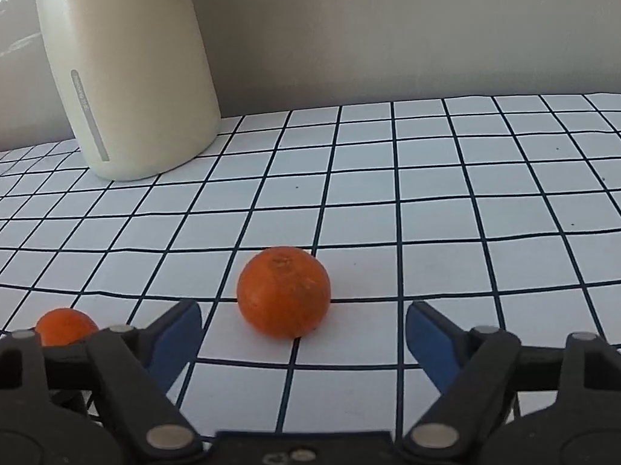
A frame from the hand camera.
Query: Which side of the cream thermos jug, left or right in the camera view, faces away from the brownish round fruit at <283, 286>?
Result: left
Query: Scanning the image like a line of Arabic text, which would you come to first, the brownish round fruit at <283, 286> or the cream thermos jug?
Result: the brownish round fruit
Query: If a torch held at the camera lights two identical objects, which ends up lit more weakly, the brownish round fruit at <283, 286> or the cream thermos jug?
Result: the cream thermos jug
